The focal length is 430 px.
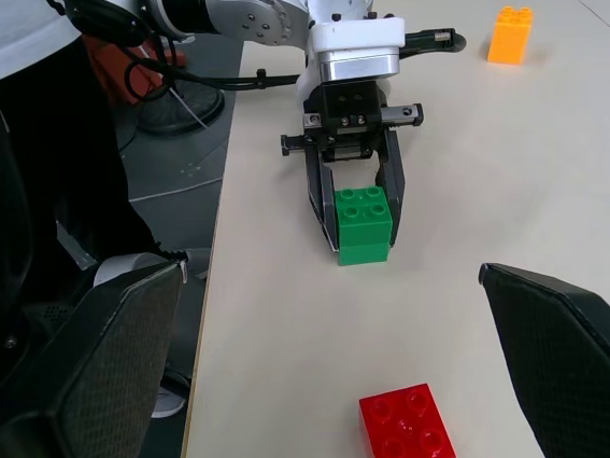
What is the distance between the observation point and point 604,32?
1.432 feet

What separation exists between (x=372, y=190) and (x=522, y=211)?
109mm

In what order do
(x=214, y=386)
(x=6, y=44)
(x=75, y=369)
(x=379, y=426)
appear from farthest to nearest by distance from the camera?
(x=6, y=44) → (x=214, y=386) → (x=379, y=426) → (x=75, y=369)

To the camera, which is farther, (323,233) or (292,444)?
(323,233)

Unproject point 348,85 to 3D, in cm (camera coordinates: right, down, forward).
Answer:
(2.6, -8.7, 26.0)

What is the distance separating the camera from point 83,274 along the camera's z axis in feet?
1.289

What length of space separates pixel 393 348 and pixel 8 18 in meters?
0.579

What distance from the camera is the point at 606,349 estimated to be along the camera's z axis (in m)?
0.062

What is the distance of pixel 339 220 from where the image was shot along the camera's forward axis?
0.242m

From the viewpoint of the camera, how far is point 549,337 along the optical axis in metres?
0.074

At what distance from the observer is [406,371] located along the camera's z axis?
0.711ft

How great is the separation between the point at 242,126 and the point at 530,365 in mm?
341

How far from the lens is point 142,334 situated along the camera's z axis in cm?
7.7

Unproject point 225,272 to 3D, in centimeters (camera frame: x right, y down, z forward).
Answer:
(-5.1, 2.8, 27.4)

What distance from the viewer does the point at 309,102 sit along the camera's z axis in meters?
0.278

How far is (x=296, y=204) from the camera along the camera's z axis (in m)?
0.310

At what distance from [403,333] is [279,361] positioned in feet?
0.229

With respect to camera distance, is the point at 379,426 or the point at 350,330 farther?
the point at 350,330

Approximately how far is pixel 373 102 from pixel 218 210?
0.441 ft

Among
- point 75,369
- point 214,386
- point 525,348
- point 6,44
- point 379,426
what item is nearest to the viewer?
point 75,369

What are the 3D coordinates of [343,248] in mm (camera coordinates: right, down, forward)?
(23, 11, 253)

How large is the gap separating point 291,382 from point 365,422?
2.30 inches
